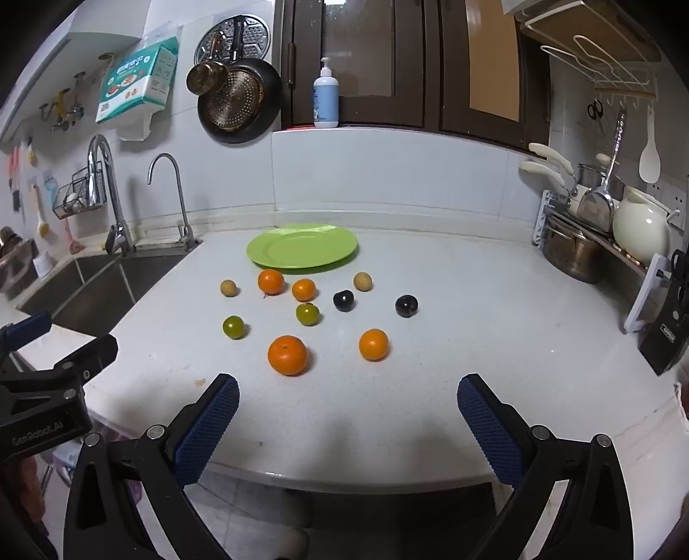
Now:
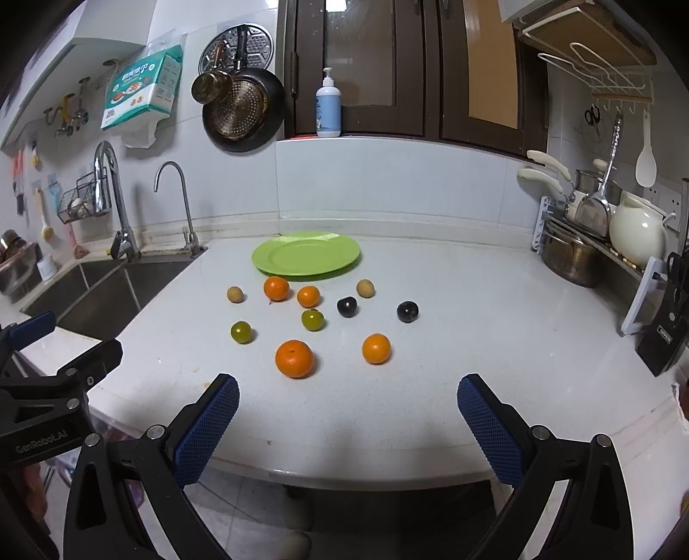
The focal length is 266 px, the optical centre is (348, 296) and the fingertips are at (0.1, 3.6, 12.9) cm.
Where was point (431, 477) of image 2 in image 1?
[431, 480]
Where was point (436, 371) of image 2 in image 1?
[436, 369]
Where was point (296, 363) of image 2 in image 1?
[290, 360]
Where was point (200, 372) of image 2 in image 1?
[190, 370]
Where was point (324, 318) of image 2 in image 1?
[319, 312]
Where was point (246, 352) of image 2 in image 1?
[238, 348]
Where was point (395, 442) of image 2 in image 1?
[393, 444]
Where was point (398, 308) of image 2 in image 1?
[397, 302]
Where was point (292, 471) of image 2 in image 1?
[285, 474]
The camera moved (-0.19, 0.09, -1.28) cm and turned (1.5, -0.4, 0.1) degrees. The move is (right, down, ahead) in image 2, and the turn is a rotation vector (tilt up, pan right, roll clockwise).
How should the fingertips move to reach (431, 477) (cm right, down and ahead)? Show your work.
In image 1: (431, 480)
Lens distortion: too large to triangulate
Depth by eye ≈ 17.5 cm
Right of the camera ≈ 6.9 cm
Down from the camera ≈ 15.0 cm
Offset = (right, down, depth) − fingertips = (6.9, 15.0, 17.5) − (0.1, 3.6, 12.9) = (6.8, 11.4, 4.6) cm
Would closing now pinch that exact spot? no
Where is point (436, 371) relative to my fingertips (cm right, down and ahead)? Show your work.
In image 1: (436, 369)
Lens distortion: small
Corrected for the turn = (436, 369) rotated by (-1.5, 0.4, -0.1) degrees = (439, 377)
Disparity in y = 377 − 371 = 6 px, too small to triangulate
Depth by eye ≈ 27.9 cm
Right of the camera ≈ 10.0 cm
Down from the camera ≈ 8.5 cm
Offset = (right, down, depth) − fingertips = (10.0, 8.5, 27.9) − (0.1, 3.6, 12.9) = (9.9, 4.9, 15.0) cm
Would closing now pinch that exact spot? no
